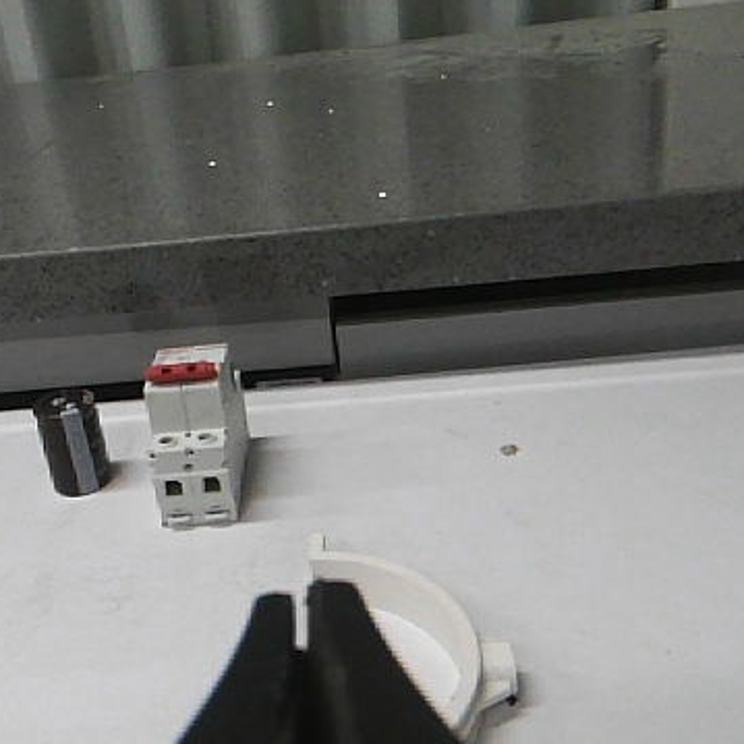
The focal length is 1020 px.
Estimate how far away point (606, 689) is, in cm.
35.4
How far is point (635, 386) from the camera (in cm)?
54.3
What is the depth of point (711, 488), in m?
0.454
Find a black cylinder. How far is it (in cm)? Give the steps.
Location: (65, 413)
Edges: (61, 393), (86, 493)
Size in the image = √((86 − 61)² + (493 − 393)²) = 103 px
Real size ≈ 5.1 cm
Distance = focal length × real size / size in the image = 1020 × 5.1 / 103 = 50.5 cm
